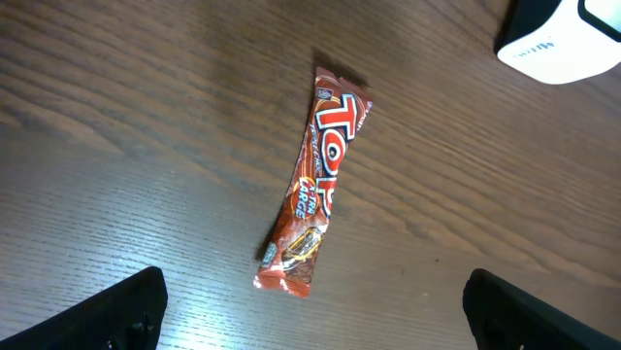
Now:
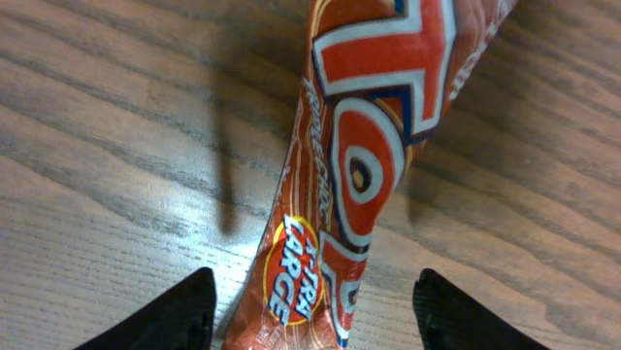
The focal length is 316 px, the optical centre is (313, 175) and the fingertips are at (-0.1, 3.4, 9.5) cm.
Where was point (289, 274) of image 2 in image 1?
[302, 200]
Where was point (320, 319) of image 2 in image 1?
[318, 212]
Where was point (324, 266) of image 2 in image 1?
[319, 190]
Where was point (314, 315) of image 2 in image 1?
[315, 212]
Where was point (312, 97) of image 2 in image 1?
[313, 130]
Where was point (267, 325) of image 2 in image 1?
[295, 221]
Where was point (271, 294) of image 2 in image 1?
[295, 209]
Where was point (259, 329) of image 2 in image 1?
[292, 224]
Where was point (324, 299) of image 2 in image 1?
[319, 205]
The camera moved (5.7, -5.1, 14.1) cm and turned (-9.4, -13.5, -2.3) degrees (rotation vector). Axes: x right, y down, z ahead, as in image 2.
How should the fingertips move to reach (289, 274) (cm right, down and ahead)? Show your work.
Match in image 1: (302, 200)
Lens distortion: small
With the camera's turn undone = (302, 200) rotated by (9.4, 13.5, 2.3) degrees = (378, 149)
Disparity in y = 149 - 274 = -125 px
Pixels from centre = 149 - 175 = -26 px
Depth = (focal length * move down - pixels from centre * move ahead) / disparity = (316 * (-5.1) - (-26) * 14.1) / (-125) = (-1611.6 - (-366.6)) / (-125) = -1245 / (-125) = 10.0 cm
Right of the camera = (x - centre x) * depth / focal length = (289 - 313) * 10.0 / 316 = -0.8 cm
Down from the camera = (y - centre y) * depth / focal length = (274 - 175) * 10.0 / 316 = 3.1 cm
From the fingertips = (right, down, depth) - fingertips = (-0.8, 3.1, 10.0) - (-0.1, 3.4, 9.5) = (-0.7, -0.3, 0.5) cm
Is that point where the fingertips would close? yes
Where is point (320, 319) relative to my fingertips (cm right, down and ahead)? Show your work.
Match in image 1: (318, 212)
Lens distortion: small
With the camera's turn undone = (318, 212) rotated by (9.4, 13.5, 2.3) degrees = (394, 162)
Disparity in y = 162 - 319 = -157 px
Pixels from centre = 162 - 175 = -13 px
Depth = (focal length * move down - pixels from centre * move ahead) / disparity = (316 * (-5.1) - (-13) * 14.1) / (-157) = (-1611.6 - (-183.3)) / (-157) = -1428.3 / (-157) = 9.1 cm
Right of the camera = (x - centre x) * depth / focal length = (320 - 313) * 9.1 / 316 = 0.2 cm
Down from the camera = (y - centre y) * depth / focal length = (319 - 175) * 9.1 / 316 = 4.1 cm
From the fingertips = (right, down, depth) - fingertips = (0.2, 4.1, 9.1) - (-0.1, 3.4, 9.5) = (0.3, 0.7, -0.4) cm
Is that point where the fingertips would close? yes
